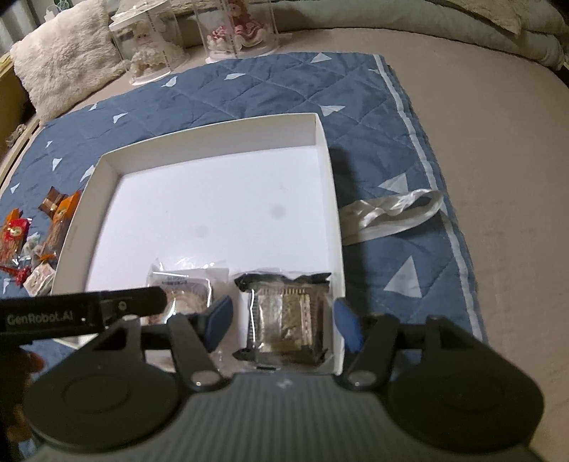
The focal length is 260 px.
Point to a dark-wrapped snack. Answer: (284, 316)
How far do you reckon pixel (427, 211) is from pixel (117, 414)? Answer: That's roughly 0.270 m.
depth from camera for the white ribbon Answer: 0.257 m, roughly.
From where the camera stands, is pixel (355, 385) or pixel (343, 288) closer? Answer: Pixel (355, 385) is closest.
